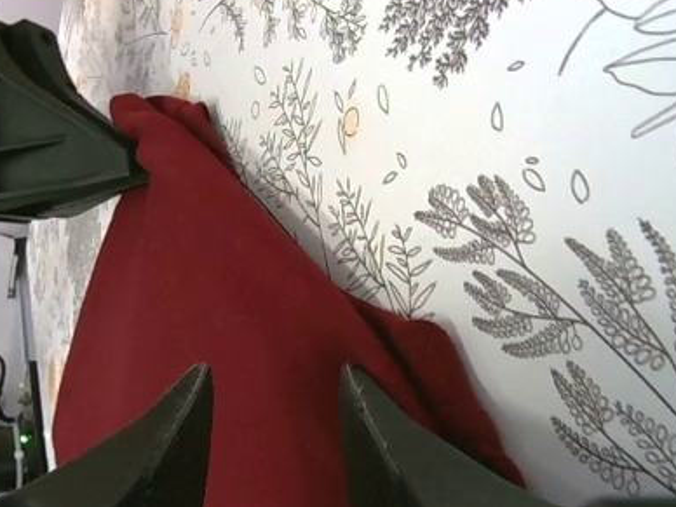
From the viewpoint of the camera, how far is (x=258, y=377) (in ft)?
0.65

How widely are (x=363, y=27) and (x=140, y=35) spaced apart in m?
0.23

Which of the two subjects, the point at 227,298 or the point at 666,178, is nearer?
the point at 666,178

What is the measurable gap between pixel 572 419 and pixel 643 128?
0.156 feet

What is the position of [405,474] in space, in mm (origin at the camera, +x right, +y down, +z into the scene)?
(8, 27, 84)

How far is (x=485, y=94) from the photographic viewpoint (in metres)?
0.14

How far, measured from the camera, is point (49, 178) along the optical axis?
29.2 cm

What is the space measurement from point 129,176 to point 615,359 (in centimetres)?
22.4

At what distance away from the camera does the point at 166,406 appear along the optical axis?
11.2cm

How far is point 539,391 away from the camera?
12.1cm

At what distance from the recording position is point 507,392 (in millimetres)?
128

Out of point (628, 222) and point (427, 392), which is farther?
point (427, 392)

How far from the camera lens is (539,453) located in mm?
120

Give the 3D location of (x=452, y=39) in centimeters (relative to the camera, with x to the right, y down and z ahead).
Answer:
(2.4, -4.5, 14.8)

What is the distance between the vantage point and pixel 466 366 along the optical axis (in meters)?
0.14

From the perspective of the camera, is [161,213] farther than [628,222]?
Yes

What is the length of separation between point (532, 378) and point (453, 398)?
19 mm
